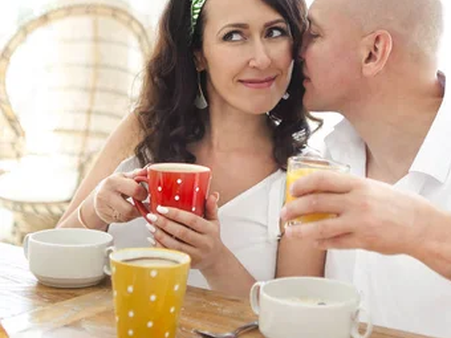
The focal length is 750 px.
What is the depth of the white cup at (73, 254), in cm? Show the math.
Opposite edges: (23, 248), (111, 248)
True size ≈ 15.2 cm
Size in the image = 111 - 23 = 88 px
Distance from the camera = focal length * true size / size in the image = 750 * 15.2 / 88 = 129.5 cm
